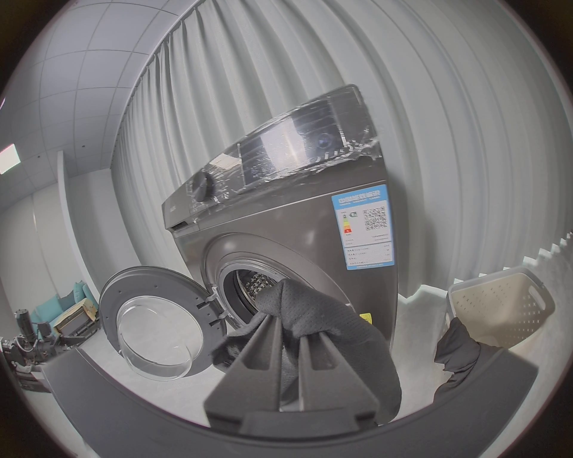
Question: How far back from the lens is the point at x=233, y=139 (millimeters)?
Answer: 821 millimeters.

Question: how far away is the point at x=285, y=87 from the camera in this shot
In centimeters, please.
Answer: 59.7 centimeters.

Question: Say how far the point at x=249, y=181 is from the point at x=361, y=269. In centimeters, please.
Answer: 21.2 centimeters.

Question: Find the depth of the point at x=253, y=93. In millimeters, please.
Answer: 686 millimeters.

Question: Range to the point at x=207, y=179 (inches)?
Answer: 10.5 inches.

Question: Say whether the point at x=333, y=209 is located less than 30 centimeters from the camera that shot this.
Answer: Yes.

